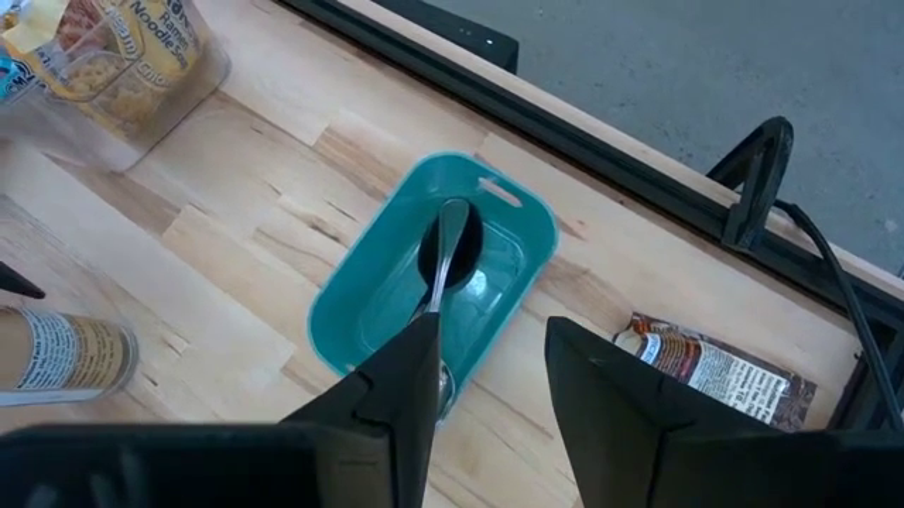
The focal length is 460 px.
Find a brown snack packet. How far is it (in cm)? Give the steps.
Location: (714, 370)
Edge pixels: (620, 332), (807, 409)
Apparent size = √((807 - 620)² + (409 - 332)²) = 202 px
True size ≈ 12.7 cm
Distance = focal length × true size / apparent size = 460 × 12.7 / 202 = 28.9 cm
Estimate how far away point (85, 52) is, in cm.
29.2
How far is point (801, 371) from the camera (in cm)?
30.1
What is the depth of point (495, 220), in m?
0.333
